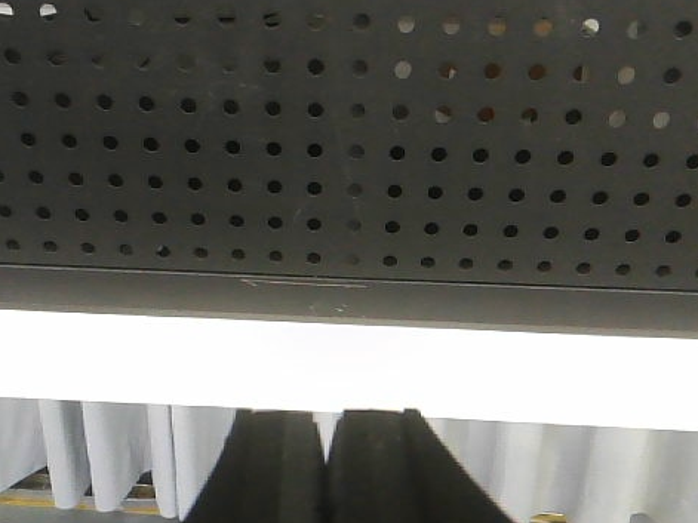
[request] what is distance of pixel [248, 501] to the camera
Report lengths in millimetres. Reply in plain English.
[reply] It's about 88 millimeters away.
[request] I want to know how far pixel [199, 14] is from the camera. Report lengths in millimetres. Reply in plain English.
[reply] Close to 258 millimeters.
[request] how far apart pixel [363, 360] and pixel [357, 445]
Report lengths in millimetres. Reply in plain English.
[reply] The distance is about 211 millimeters.
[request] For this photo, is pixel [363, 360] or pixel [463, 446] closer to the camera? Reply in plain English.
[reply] Looks like pixel [363, 360].
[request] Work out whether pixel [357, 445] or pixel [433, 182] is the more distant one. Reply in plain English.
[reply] Farther: pixel [433, 182]
